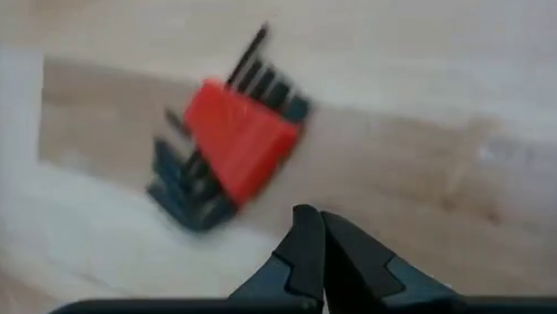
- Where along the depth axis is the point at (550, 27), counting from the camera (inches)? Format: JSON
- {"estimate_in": 3.4}
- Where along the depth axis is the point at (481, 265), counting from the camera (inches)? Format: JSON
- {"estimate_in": 3.7}
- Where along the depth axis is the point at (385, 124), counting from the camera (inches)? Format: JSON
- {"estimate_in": 4.0}
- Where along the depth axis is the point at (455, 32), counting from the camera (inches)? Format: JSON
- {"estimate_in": 3.7}
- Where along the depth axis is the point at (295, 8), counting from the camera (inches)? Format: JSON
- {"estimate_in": 4.3}
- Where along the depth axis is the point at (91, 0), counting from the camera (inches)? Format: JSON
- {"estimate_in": 5.5}
